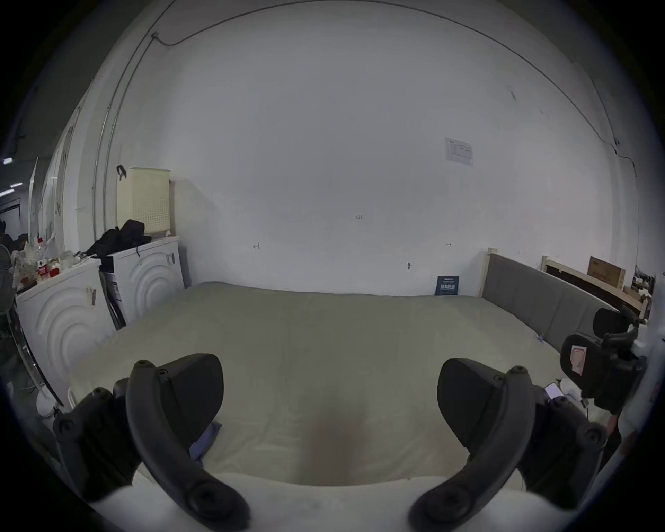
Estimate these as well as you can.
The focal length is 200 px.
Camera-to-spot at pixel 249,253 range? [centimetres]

120.6 cm

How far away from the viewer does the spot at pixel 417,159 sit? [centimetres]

101.0 cm

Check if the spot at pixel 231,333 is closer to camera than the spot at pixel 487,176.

yes

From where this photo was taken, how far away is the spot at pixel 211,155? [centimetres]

104.4 cm

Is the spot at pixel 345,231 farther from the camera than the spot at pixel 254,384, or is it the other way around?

the spot at pixel 345,231

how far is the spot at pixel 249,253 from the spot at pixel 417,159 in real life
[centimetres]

121.1 cm

